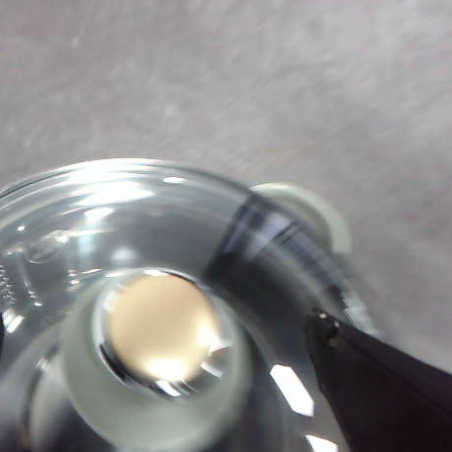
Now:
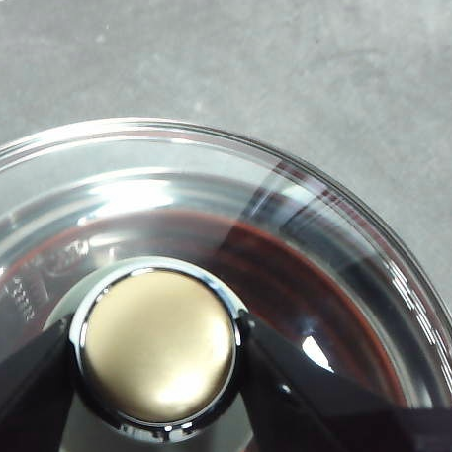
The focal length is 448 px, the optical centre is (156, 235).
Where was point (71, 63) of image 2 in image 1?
[47, 64]
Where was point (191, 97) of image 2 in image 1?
[162, 101]
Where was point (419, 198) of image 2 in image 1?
[370, 201]
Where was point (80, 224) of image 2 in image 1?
[62, 210]
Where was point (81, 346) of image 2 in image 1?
moved
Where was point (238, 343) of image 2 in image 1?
moved
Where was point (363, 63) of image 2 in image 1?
[322, 76]
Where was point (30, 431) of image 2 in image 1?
on the gripper
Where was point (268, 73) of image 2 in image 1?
[235, 82]
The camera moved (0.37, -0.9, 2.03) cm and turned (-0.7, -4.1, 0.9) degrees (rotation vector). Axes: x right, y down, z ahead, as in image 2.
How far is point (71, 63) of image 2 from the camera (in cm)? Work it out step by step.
Match in image 1: (47, 64)
Lens distortion: small
Without the rotation = (47, 64) rotated by (0.7, 4.1, -0.9) degrees = (77, 62)
Parallax in x = 77 - 71 = 6 px, too small to triangulate
Depth: about 50.5 cm
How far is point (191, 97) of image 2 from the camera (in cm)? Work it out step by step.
Match in image 1: (162, 101)
Lens distortion: small
Without the rotation = (162, 101) rotated by (0.7, 4.1, -0.9) degrees = (192, 94)
Parallax in y = 94 - 97 = -3 px, too small to triangulate
Depth: about 48.1 cm
